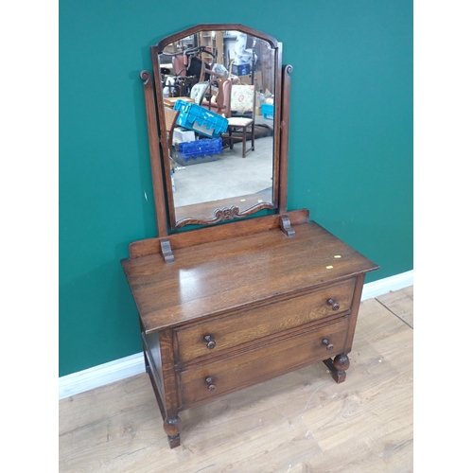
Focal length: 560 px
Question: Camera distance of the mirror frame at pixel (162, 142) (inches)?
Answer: 76.9 in

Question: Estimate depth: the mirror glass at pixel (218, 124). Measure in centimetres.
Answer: 201.6 cm

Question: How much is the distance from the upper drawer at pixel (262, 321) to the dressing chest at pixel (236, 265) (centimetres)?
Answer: 22.0 cm

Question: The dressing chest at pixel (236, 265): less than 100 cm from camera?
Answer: no

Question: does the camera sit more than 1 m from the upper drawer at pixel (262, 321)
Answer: yes

